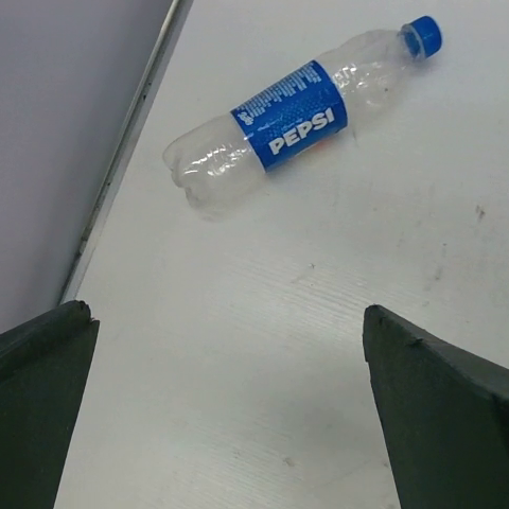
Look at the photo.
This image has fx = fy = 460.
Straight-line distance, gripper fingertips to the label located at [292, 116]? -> around 23.3 cm
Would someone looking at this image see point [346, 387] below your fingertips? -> yes
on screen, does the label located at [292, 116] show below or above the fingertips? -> above
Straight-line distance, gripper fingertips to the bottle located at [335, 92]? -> around 24.9 cm
